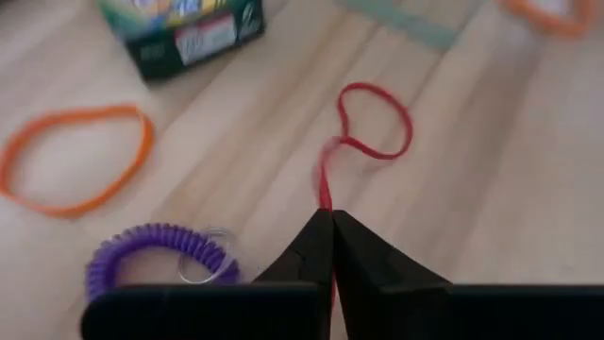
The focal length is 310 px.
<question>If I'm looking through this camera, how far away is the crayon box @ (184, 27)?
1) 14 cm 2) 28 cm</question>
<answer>1</answer>
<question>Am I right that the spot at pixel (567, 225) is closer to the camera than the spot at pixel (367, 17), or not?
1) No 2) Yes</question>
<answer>2</answer>
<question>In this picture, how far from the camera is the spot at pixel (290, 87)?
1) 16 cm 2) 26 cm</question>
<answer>1</answer>
